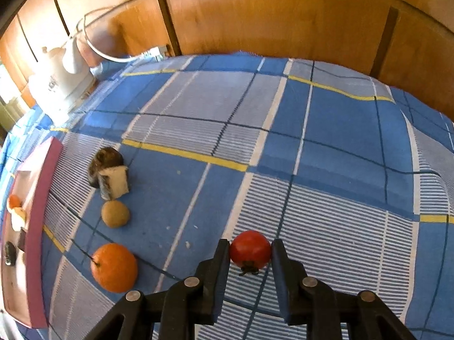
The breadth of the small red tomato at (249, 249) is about 0.024 metres.
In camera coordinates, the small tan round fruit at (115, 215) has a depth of 0.143 metres.
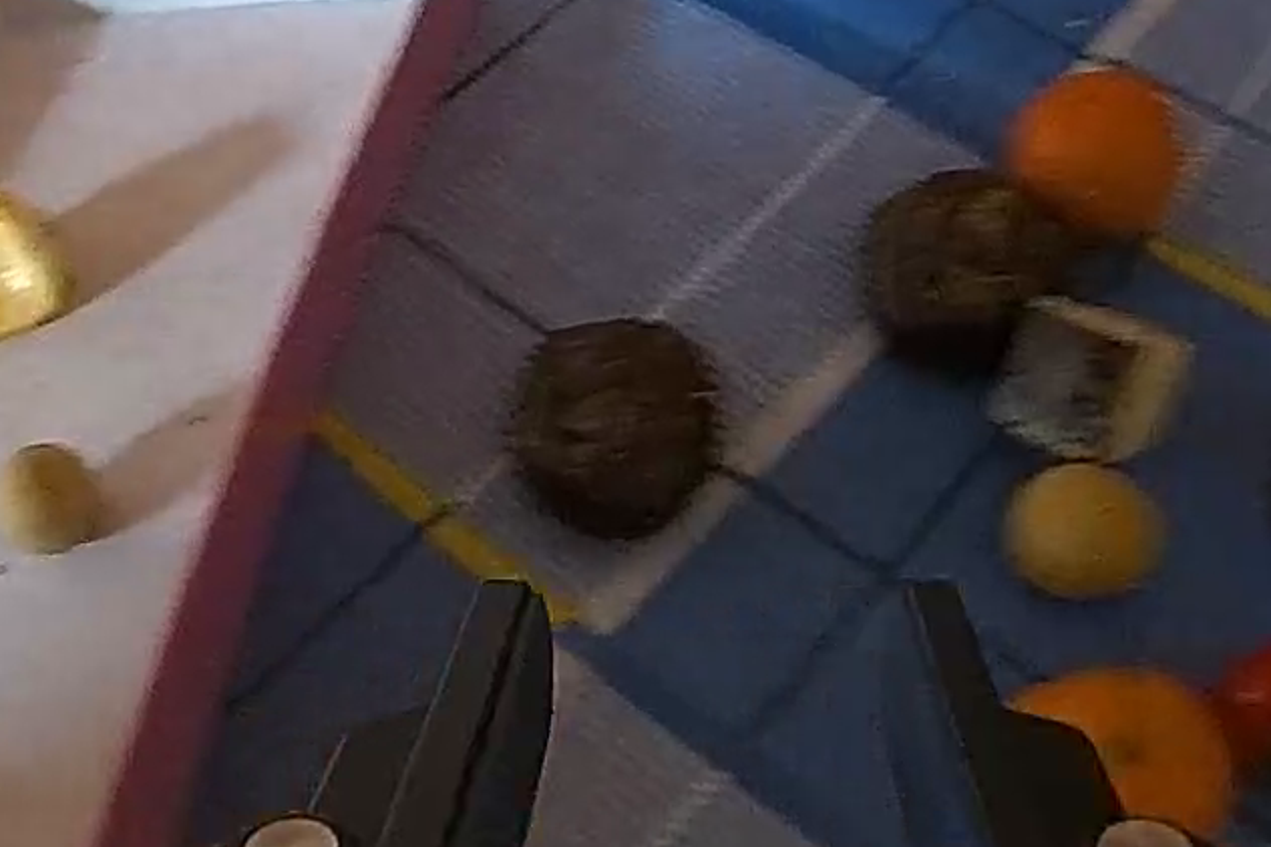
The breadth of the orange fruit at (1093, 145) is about 0.038 metres.
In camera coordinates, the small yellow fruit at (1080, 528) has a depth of 0.218 metres.
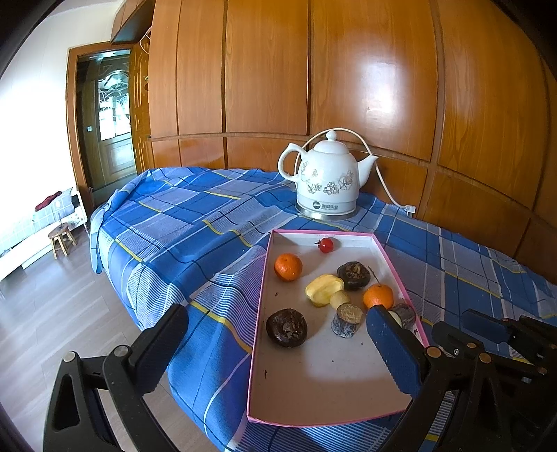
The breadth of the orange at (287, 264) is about 0.038 metres.
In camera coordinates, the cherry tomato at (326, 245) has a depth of 0.353 metres.
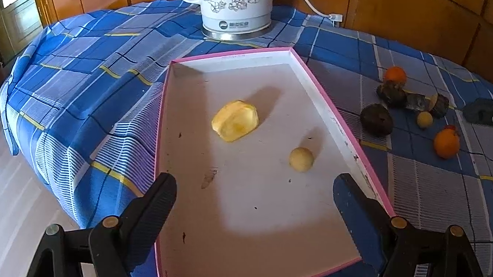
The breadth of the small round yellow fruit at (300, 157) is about 0.024 metres.
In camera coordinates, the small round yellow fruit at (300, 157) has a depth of 0.203 metres.
